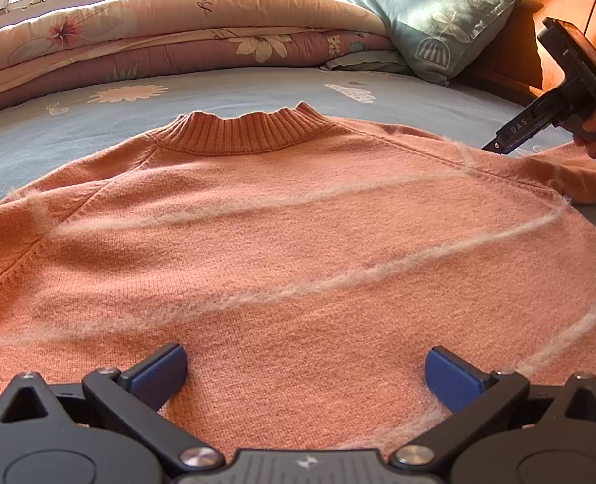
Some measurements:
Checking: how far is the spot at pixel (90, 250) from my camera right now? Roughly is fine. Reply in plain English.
I'd estimate 0.20 metres.
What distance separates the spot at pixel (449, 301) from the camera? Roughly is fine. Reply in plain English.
Around 0.18 metres.
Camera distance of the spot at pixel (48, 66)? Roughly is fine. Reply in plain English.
It's roughly 0.61 metres from the lens.
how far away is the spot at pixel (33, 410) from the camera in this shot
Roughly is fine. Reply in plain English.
Close to 0.07 metres.
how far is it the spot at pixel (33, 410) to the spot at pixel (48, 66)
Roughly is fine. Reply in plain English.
Roughly 0.85 metres in a straight line.
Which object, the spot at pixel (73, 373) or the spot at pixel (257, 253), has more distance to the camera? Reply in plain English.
The spot at pixel (257, 253), by depth.
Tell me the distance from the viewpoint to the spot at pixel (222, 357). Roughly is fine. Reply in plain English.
Depth: 0.14 metres.
